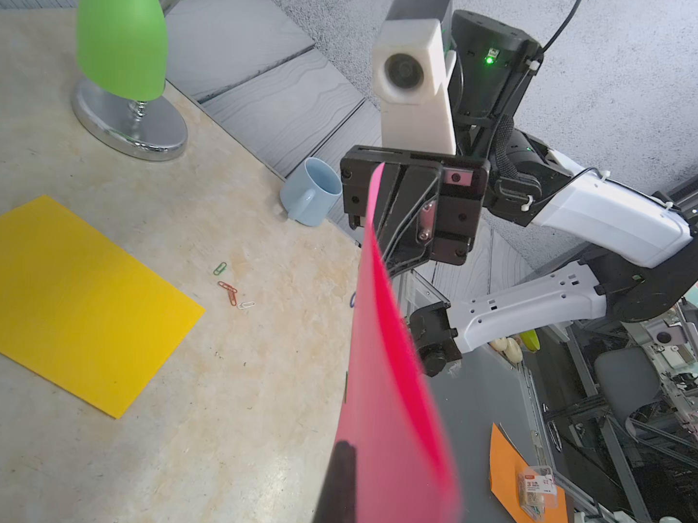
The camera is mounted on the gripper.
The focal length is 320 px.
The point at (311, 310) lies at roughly 53.2 cm from the camera.
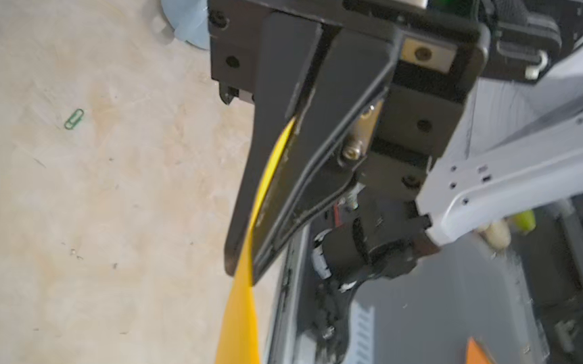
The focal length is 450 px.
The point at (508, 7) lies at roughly 22.2 cm from the camera.
